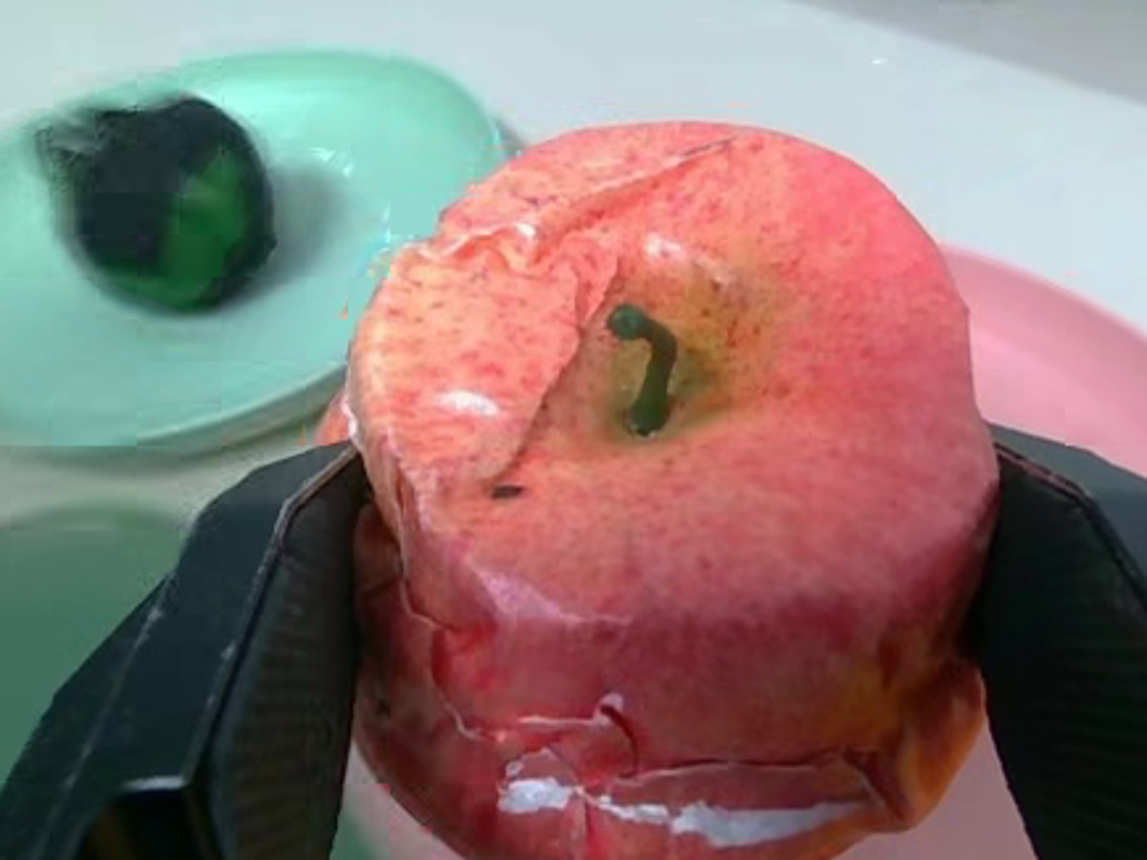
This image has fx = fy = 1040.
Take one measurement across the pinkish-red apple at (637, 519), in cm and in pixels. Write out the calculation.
Real size ≈ 5.1 cm
Opposite edges: (359, 551), (996, 479)
Size in the image = √((996 - 359)² + (551 - 479)²) = 641 px
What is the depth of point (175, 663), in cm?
6.3
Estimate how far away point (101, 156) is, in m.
0.302
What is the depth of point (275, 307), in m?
0.306
